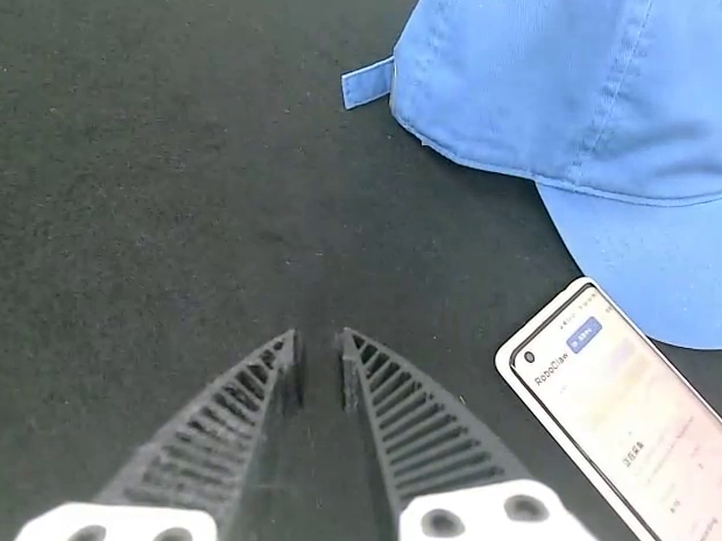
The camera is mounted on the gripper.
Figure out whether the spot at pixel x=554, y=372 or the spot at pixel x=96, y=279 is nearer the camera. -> The spot at pixel x=96, y=279.
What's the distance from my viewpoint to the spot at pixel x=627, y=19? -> 208 millimeters.
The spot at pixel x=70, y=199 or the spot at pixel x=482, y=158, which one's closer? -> The spot at pixel x=70, y=199.
